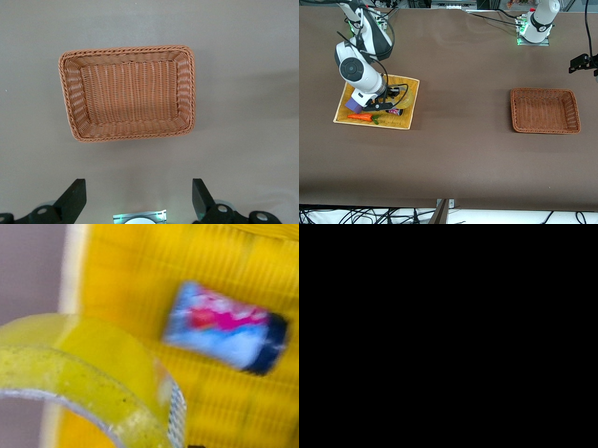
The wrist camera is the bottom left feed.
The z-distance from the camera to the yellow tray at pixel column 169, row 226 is 298 mm.
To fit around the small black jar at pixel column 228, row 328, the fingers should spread 41 mm.
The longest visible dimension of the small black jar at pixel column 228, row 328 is 79 mm.
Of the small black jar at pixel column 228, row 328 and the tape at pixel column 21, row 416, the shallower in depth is the small black jar.
